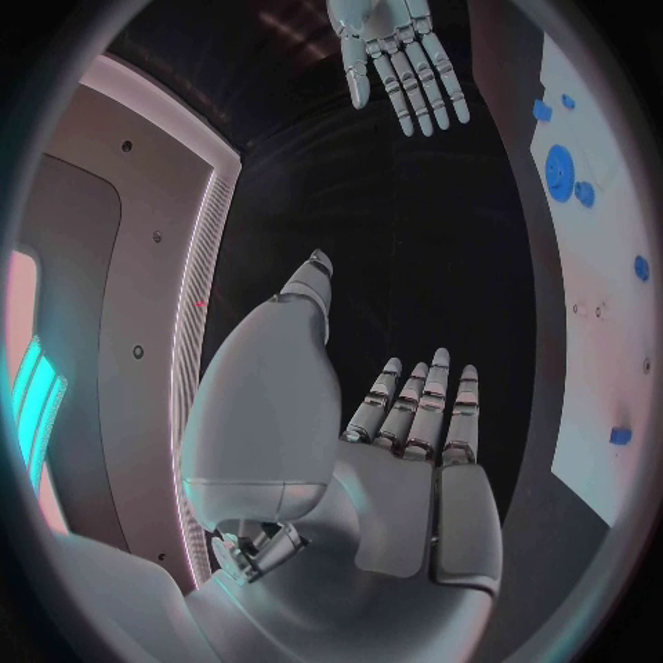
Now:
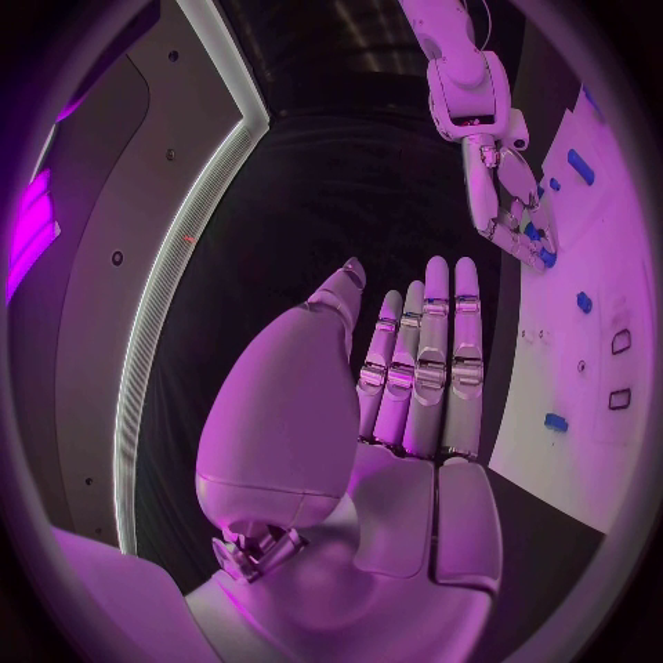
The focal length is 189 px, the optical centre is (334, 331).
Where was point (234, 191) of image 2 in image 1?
[227, 241]
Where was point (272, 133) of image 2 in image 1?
[246, 168]
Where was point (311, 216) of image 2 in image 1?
[306, 235]
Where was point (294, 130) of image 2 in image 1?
[266, 155]
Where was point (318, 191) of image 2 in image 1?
[306, 206]
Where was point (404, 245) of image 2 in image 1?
[408, 225]
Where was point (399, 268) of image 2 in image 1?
[409, 253]
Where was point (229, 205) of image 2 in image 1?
[227, 256]
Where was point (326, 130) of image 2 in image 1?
[296, 140]
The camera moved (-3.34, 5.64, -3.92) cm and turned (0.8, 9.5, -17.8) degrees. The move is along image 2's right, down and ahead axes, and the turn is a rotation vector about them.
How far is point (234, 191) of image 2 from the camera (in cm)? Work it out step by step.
Same point in image 1: (227, 241)
Lens distortion: too large to triangulate
Depth ~ 102.9 cm
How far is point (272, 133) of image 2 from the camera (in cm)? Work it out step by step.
Same point in image 1: (246, 168)
Lens distortion: too large to triangulate
Depth ~ 110.3 cm
